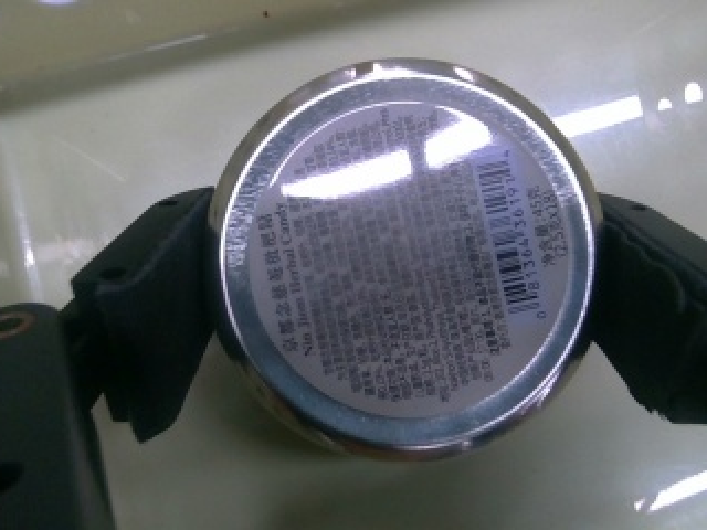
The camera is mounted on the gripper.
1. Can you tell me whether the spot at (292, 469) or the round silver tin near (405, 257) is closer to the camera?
The round silver tin near (405, 257).
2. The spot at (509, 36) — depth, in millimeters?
102 mm.
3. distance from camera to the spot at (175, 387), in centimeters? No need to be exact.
7 cm.
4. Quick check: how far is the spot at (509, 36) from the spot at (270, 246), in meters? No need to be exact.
0.07 m.
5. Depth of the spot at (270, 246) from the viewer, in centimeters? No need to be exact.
7 cm.
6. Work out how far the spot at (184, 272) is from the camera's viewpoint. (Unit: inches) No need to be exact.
3 in.
